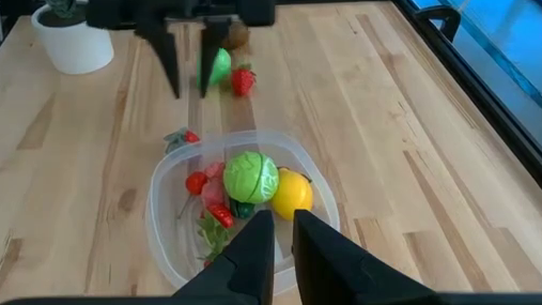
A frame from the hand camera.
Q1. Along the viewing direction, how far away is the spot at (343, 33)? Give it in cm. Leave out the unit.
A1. 66.4

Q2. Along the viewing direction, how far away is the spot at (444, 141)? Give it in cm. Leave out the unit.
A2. 47.5

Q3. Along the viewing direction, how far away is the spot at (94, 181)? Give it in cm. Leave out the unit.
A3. 40.1

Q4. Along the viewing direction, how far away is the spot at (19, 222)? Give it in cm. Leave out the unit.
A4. 35.7

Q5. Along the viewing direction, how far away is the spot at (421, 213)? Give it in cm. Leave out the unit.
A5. 39.4

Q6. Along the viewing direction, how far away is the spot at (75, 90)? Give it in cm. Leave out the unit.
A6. 51.9

